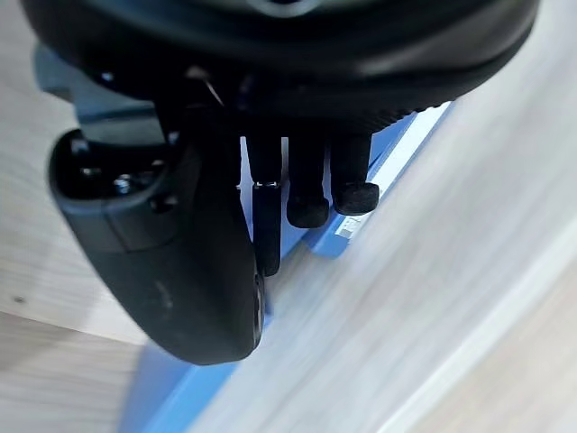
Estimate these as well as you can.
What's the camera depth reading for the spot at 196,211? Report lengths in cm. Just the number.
5.5
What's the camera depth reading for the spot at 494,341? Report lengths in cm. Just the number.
9.9
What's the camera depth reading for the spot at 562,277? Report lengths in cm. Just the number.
9.1
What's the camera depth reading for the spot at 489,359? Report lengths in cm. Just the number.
10.0
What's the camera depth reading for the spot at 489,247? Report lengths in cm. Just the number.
10.6
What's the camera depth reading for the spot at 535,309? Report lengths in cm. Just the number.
9.4
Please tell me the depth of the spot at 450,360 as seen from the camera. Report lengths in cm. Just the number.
10.3
